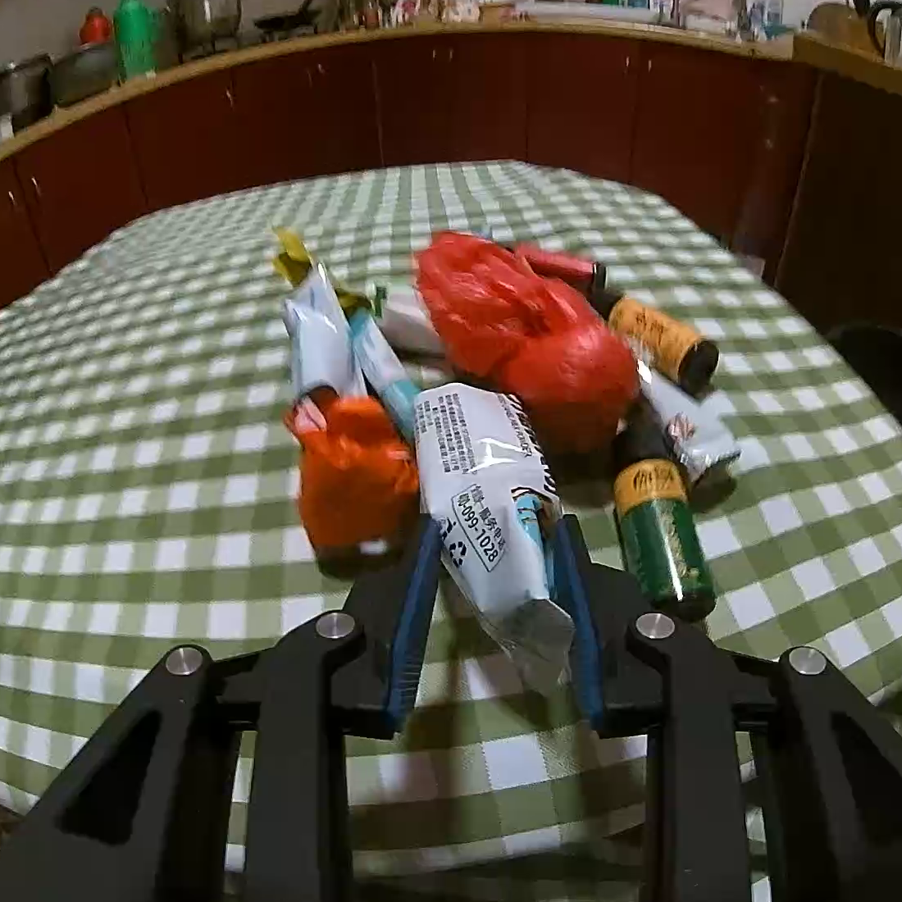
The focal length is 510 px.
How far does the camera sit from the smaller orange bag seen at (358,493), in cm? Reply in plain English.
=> Depth: 14.8 cm.
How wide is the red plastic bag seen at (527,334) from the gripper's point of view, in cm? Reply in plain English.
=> I'd estimate 4.5 cm.
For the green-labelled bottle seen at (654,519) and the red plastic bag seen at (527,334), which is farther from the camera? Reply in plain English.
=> The red plastic bag is deeper.
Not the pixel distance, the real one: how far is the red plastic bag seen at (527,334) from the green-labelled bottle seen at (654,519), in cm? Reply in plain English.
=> Roughly 7.5 cm in a straight line.
